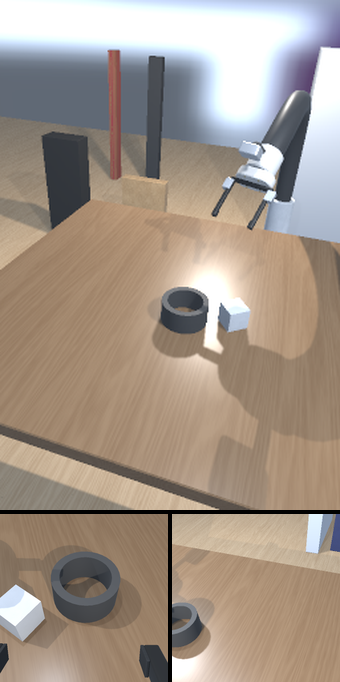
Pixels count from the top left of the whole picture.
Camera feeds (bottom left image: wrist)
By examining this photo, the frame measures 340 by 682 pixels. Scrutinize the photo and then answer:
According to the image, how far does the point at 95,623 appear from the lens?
0.35 m

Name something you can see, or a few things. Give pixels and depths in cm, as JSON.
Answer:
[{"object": "cube", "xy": [18, 612], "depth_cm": 30.1}]

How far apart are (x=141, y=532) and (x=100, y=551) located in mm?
102

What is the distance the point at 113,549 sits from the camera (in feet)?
1.43

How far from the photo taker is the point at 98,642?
329 millimetres

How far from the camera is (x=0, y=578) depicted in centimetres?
38.9

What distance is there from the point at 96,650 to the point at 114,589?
3.52 inches

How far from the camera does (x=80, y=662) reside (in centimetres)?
31.2

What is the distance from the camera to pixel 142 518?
0.49 metres

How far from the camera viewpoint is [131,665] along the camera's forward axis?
31.1 cm

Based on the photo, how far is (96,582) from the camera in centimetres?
39.0

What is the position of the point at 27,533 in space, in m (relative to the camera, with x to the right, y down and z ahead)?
(-0.110, -0.127, 0.455)

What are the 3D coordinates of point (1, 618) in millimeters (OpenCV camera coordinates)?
(-108, 27, 307)

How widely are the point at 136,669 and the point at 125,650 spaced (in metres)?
0.03
